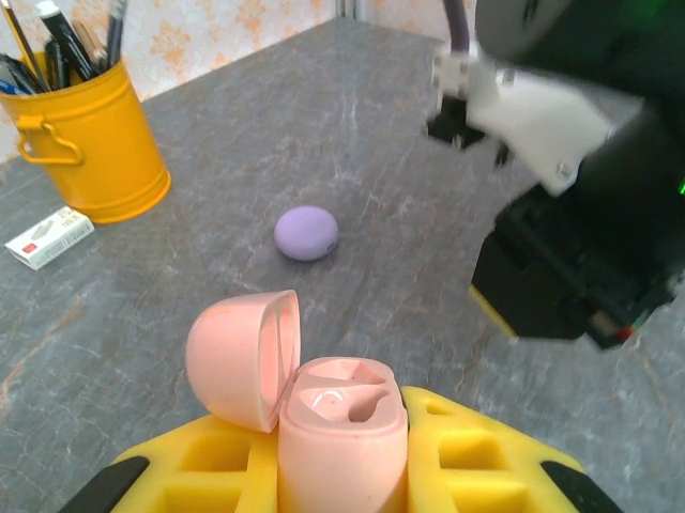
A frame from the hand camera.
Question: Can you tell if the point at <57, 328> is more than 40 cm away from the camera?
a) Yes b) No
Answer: b)

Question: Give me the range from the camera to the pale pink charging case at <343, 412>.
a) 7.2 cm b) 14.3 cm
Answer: a)

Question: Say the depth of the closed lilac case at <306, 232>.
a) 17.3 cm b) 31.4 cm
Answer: b)

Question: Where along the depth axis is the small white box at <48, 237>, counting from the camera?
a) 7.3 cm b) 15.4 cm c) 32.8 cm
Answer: c)

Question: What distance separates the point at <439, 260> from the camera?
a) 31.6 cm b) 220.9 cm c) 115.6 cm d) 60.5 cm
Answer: a)

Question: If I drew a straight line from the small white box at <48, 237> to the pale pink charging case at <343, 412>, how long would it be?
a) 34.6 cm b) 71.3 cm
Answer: a)

